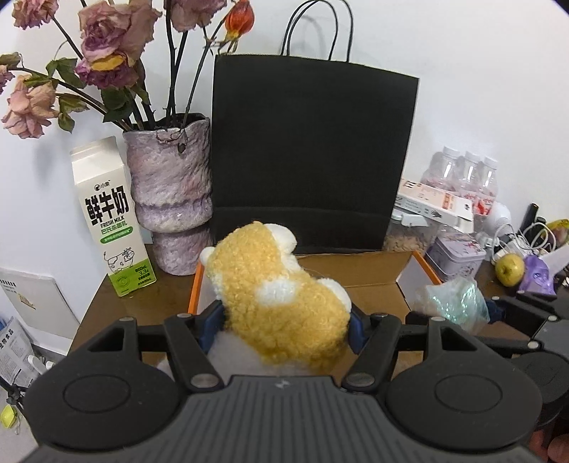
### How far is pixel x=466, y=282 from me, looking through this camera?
16.7cm.

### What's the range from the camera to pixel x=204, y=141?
32.1cm.

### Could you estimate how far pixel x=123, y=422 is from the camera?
It's roughly 3.8cm from the lens.

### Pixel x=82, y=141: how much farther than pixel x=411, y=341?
by 28.5cm

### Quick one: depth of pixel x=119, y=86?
It's 19.9cm away.

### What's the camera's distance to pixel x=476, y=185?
43.6cm, roughly.

